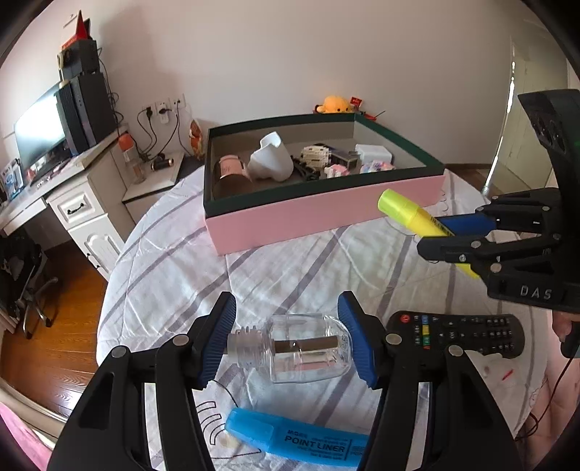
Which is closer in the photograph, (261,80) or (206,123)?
(261,80)

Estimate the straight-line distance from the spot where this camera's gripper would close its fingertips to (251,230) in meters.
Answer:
0.086

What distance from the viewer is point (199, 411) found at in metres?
0.106

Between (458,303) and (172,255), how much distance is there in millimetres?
280

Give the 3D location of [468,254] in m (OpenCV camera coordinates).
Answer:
(0.114, 0.010, 0.104)

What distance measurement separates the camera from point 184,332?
0.491 ft

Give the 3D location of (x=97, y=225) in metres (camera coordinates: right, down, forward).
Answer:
(-0.825, -0.059, 0.723)

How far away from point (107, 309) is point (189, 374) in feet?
0.580

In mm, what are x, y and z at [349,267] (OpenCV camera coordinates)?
(57, 26, 191)

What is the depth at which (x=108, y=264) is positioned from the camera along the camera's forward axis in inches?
34.84

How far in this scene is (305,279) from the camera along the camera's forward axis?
18.4 centimetres

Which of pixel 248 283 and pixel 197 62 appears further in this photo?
pixel 197 62

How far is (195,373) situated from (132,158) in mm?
1123

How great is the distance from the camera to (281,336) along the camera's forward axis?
3.95 inches

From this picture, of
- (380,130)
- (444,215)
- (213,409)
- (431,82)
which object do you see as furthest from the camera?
(431,82)

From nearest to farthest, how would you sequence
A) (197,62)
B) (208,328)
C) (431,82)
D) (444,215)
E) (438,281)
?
(208,328)
(438,281)
(444,215)
(197,62)
(431,82)

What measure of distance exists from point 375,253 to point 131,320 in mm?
234

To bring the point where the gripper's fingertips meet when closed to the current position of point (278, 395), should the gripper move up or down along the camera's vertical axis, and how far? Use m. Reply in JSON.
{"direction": "down", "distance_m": 0.066}

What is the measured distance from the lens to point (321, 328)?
0.343 ft

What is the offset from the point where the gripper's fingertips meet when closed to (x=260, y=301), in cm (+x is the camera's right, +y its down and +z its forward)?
(-1.9, 1.5, 4.0)

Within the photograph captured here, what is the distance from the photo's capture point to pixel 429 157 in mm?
238

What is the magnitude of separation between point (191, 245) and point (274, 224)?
3.57 inches

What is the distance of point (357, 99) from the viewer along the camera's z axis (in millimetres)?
1173

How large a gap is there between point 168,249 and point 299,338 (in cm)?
17.7

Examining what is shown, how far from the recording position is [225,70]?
909 millimetres

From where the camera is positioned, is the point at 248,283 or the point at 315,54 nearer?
the point at 248,283

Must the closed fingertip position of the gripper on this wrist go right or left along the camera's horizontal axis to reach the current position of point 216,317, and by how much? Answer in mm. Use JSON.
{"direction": "left", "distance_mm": 30}
